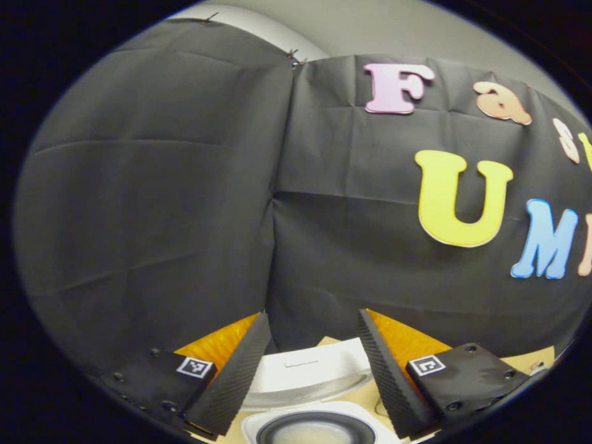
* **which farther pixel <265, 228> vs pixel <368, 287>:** pixel <265, 228>
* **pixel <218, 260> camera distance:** 679 mm
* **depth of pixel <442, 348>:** 62 mm
